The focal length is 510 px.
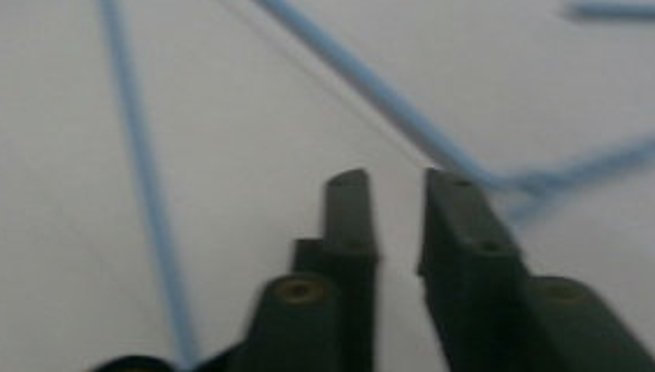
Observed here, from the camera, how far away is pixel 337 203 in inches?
3.54

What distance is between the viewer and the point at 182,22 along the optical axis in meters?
0.189

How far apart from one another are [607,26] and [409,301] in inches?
4.50

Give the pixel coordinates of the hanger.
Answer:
(138, 142)

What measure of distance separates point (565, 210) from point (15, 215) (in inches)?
6.97

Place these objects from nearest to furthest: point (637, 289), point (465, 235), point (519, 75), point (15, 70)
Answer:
1. point (465, 235)
2. point (637, 289)
3. point (519, 75)
4. point (15, 70)

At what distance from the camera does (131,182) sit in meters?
0.170

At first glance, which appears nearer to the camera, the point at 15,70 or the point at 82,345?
the point at 82,345

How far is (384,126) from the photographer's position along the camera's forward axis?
16.5 cm

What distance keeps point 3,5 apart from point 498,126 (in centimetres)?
19.3

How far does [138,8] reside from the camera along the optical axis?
193 mm

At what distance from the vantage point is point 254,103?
174 millimetres

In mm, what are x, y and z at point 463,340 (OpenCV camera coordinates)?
(20, 22, 72)

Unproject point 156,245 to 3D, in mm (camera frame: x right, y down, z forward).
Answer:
(-54, 19, 162)

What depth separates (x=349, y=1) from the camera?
0.183 meters

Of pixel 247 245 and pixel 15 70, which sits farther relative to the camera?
pixel 15 70

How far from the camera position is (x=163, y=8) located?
19.2 cm

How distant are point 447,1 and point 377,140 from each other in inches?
2.32
